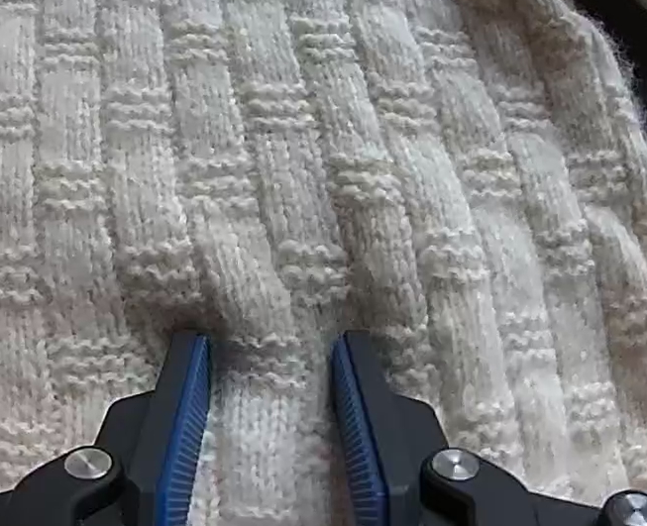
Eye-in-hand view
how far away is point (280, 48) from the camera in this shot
14 cm.
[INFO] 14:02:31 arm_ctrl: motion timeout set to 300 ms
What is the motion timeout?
The motion timeout is 300 ms.
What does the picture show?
A black gripper with two blue-padded fingers is positioned over a cream, textured piece of knitwear.
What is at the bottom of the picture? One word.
Gripper
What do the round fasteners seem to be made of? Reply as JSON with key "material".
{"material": "metal"}
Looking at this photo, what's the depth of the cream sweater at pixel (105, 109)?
13 cm.
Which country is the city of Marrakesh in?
Morocco
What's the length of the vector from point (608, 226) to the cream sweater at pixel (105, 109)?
12 cm.
